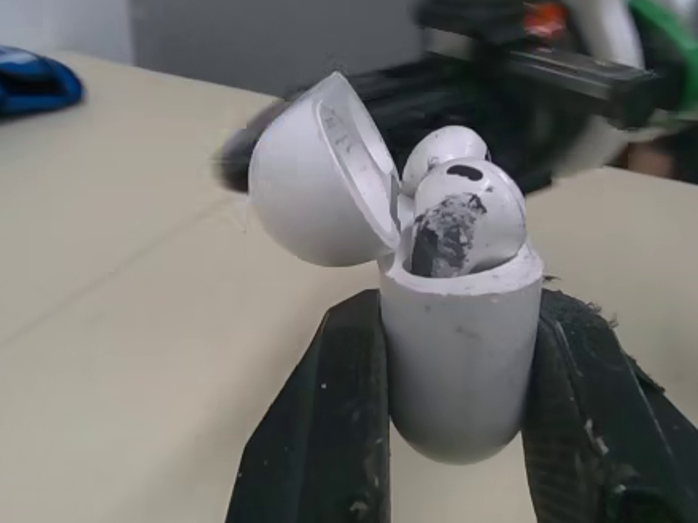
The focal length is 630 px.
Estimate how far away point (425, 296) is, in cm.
7.0
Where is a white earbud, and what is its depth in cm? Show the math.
Location: (468, 204)
Opposite edges: (415, 218), (525, 218)
Size in the image = 525 - 415 = 110 px
True size ≈ 1.3 cm
Depth = focal length * true size / size in the image = 630 * 1.3 / 110 = 7.4 cm
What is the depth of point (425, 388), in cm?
7.6
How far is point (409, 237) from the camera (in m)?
0.074
